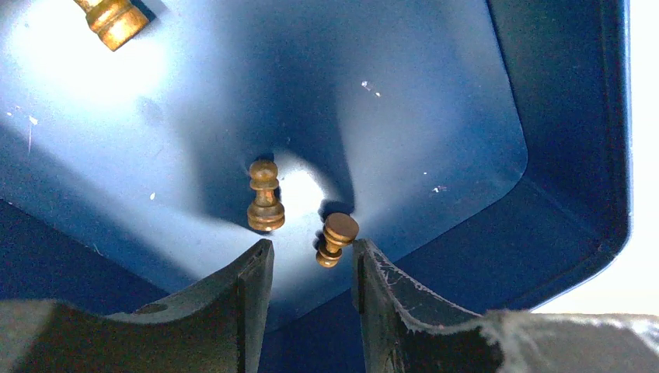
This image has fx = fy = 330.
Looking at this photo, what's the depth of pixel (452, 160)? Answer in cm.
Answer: I'd estimate 15.3 cm.
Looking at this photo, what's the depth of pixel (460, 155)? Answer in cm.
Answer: I'd estimate 15.2 cm.
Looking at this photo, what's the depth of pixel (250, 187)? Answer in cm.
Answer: I'd estimate 14.0 cm.
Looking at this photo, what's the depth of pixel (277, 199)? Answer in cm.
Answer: I'd estimate 14.6 cm.
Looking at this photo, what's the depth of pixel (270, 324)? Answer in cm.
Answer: I'd estimate 19.3 cm.
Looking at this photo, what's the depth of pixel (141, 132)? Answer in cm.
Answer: I'd estimate 11.8 cm.
